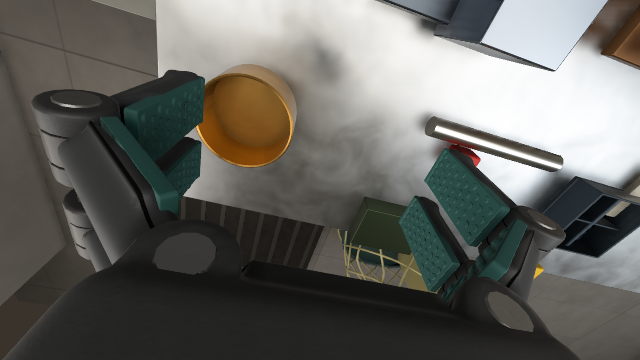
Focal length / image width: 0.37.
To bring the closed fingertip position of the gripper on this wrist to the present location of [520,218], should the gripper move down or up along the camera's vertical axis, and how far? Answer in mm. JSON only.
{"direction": "down", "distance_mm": 22}

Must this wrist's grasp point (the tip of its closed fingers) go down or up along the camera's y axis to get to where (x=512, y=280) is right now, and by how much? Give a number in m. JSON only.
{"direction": "down", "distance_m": 0.033}

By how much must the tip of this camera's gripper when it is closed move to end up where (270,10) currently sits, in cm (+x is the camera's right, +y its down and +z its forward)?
(-4.7, -15.6, 12.1)

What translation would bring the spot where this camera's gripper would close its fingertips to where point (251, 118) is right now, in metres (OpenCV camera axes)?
(-0.081, -0.064, 0.176)

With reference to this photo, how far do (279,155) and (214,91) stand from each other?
10.4 cm

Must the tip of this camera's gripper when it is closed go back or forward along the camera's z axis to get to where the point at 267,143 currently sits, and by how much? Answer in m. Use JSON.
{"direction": "forward", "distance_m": 0.194}

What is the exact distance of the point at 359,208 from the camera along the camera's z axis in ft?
1.248

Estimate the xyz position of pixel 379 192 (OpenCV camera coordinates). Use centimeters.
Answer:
(8.6, 1.8, 37.1)

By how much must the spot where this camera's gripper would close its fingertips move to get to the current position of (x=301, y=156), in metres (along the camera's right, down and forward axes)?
(-0.024, -0.022, 0.208)

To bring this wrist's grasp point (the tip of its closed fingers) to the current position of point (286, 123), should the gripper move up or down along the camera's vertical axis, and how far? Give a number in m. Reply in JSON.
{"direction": "up", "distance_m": 0.059}

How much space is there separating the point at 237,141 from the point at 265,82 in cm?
10.7

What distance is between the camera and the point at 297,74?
0.924ft

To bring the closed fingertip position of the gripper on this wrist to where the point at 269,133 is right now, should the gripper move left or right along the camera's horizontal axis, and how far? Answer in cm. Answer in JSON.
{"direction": "left", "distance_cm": 6.1}

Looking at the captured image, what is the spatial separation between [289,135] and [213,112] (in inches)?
3.84

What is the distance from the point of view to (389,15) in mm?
253

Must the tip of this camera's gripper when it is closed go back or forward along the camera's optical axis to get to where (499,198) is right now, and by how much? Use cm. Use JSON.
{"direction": "back", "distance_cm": 3.7}

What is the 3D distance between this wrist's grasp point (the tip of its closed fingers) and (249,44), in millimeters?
202

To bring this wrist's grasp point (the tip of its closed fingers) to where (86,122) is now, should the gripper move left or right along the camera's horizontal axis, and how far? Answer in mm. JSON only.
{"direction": "left", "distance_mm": 54}

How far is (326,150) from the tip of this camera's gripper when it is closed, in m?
0.206

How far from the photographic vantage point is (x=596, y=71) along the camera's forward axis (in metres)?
0.283
